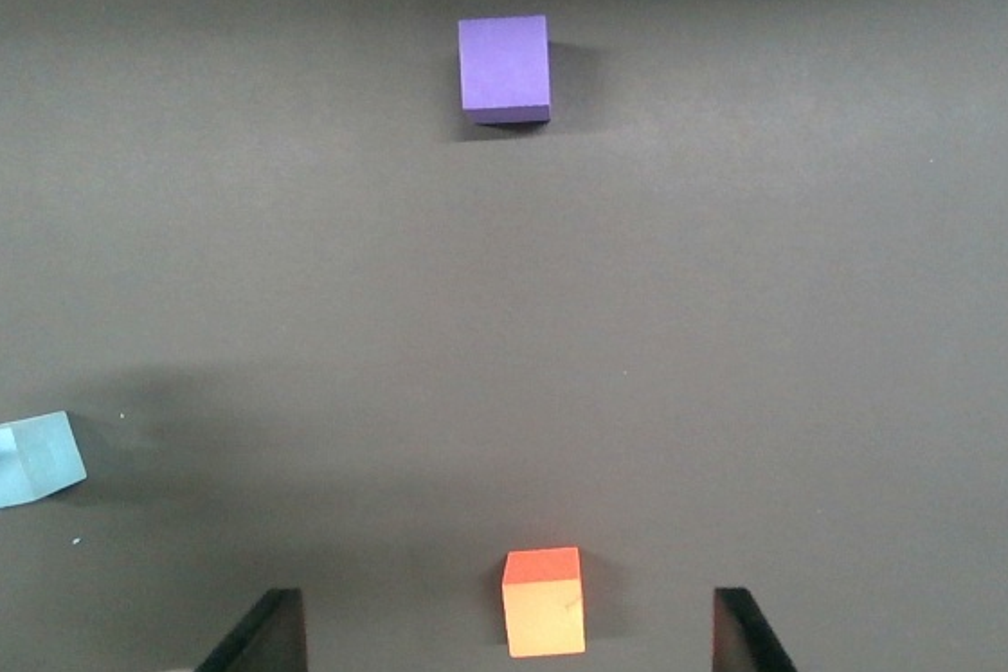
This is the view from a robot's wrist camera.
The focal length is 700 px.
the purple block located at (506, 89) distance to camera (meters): 0.484
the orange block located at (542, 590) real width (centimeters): 6.1
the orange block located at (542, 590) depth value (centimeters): 54.7
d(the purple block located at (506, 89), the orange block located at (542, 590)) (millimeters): 375
